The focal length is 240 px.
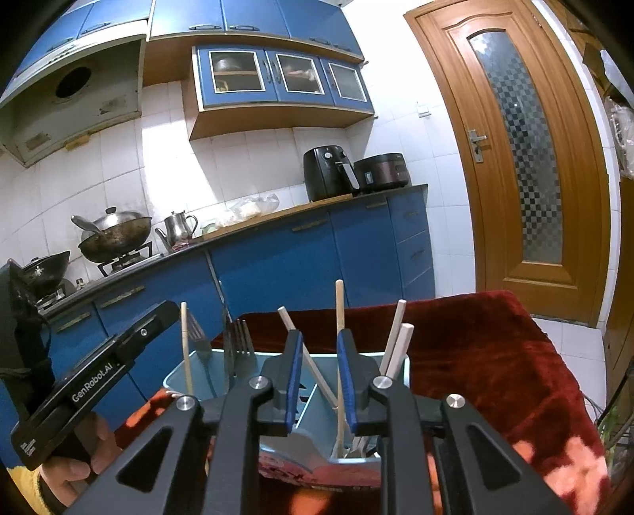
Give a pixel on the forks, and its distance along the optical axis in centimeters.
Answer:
(237, 351), 18.4 centimeters

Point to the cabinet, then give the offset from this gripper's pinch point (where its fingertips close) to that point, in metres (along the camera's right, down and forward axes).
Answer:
(277,76), offset (-0.196, -1.002, 0.749)

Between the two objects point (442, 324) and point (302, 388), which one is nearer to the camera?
point (302, 388)

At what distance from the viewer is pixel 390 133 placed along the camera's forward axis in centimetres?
130.3

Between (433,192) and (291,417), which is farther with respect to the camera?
(433,192)

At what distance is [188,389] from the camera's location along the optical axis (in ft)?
0.55

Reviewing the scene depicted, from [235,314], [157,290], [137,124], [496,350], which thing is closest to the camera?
[496,350]

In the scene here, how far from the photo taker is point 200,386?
0.658 feet

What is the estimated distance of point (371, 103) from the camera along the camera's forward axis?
49.92 inches

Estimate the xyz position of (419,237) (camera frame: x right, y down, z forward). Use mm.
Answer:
(589, -221, 1310)

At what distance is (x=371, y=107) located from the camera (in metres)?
1.28

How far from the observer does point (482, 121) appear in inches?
33.28

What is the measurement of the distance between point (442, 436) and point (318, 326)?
36.7 centimetres

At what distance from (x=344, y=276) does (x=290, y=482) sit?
85.0 cm

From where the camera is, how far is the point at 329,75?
105.3 centimetres

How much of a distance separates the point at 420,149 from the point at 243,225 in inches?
45.03

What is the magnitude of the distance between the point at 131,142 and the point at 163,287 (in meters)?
0.85

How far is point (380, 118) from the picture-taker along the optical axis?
4.259 feet

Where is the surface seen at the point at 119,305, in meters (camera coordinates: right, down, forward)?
(-0.539, 0.082, 0.495)
